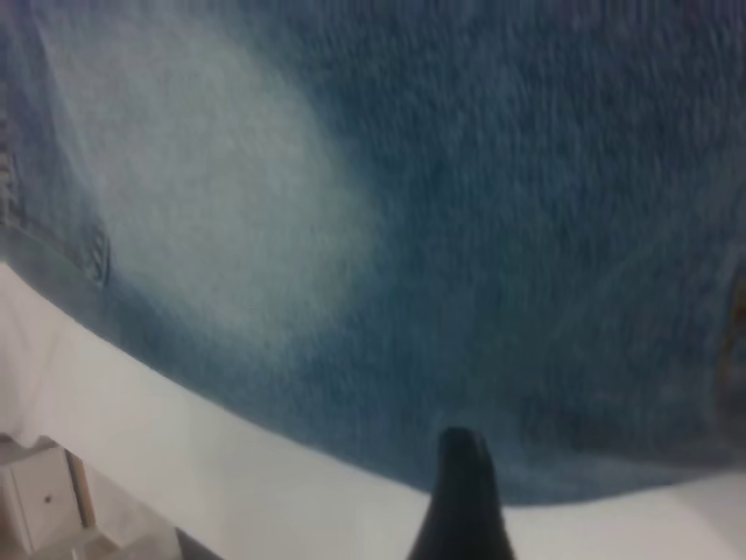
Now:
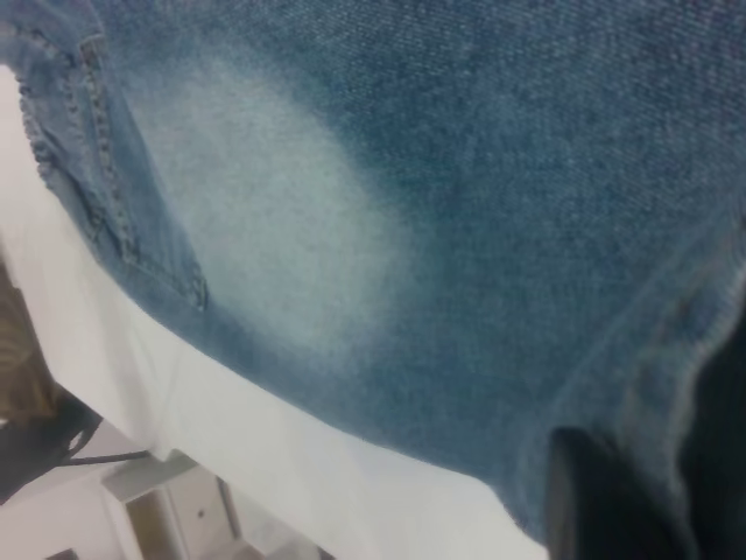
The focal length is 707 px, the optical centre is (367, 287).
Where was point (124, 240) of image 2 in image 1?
[6, 200]
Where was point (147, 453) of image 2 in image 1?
[9, 438]
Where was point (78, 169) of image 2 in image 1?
out of view
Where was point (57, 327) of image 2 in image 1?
out of view
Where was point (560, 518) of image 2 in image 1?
on the gripper
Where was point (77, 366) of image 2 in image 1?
out of view
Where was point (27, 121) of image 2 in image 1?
out of view
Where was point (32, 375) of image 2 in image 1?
out of view
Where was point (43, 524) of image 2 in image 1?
out of view
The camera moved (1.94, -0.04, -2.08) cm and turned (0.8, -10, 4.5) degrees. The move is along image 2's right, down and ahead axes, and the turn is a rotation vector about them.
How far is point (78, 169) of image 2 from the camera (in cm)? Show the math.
Match in image 1: out of view, so can't triangulate
Depth by eye ≈ 41.0 cm
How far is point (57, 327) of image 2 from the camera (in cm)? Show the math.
Match in image 1: out of view, so can't triangulate
Depth by eye ≈ 68.4 cm
